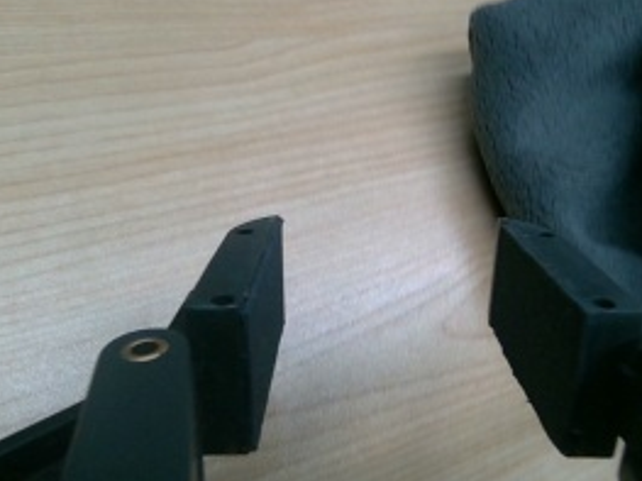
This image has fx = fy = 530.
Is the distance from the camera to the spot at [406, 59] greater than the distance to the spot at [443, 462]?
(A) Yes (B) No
(A) Yes

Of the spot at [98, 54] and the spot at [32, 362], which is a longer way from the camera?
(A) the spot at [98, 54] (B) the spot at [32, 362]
(A) the spot at [98, 54]

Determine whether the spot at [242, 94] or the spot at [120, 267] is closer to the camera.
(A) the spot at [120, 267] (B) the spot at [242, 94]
(A) the spot at [120, 267]

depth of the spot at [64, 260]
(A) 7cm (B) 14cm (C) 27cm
(B) 14cm

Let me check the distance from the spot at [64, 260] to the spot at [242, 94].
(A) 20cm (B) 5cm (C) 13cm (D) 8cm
(D) 8cm

